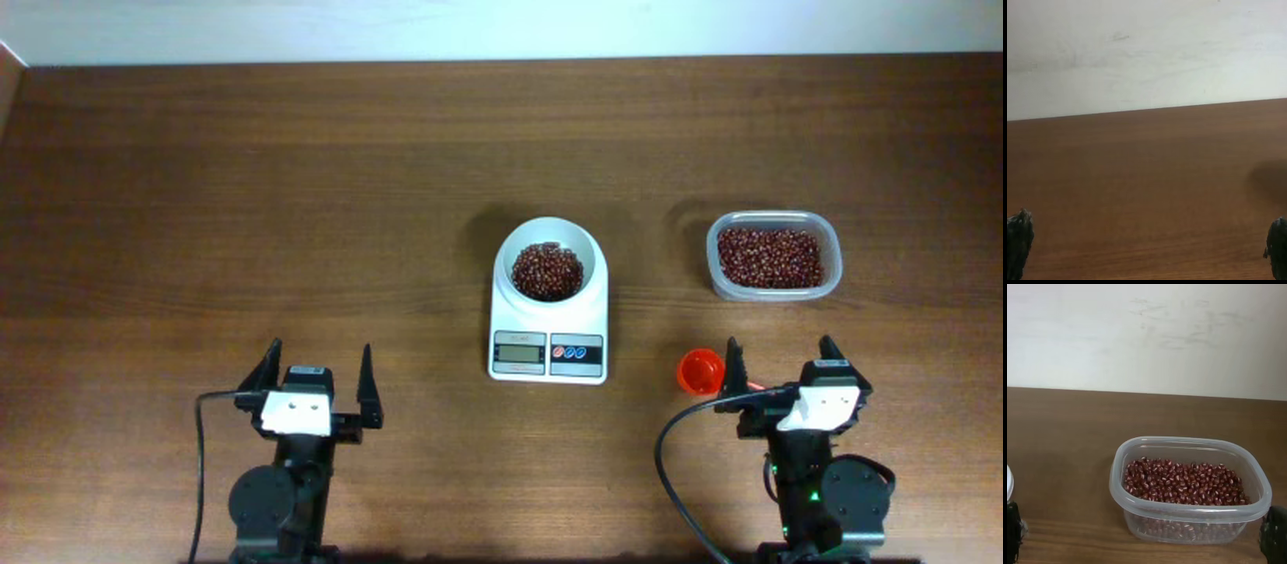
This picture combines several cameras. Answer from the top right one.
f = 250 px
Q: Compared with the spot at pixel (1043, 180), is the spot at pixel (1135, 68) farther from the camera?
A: yes
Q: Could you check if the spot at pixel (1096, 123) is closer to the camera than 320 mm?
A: no
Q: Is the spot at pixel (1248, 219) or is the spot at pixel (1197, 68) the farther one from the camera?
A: That's the spot at pixel (1197, 68).
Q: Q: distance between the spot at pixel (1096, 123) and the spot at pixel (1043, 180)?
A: Best guess: 207 mm.
